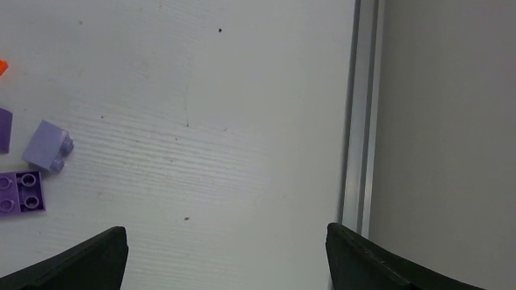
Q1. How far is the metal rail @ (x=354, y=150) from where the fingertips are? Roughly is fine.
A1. 0.31 metres.

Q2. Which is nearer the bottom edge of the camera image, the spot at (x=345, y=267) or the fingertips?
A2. The spot at (x=345, y=267).

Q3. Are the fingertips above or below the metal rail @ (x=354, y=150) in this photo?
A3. Below.

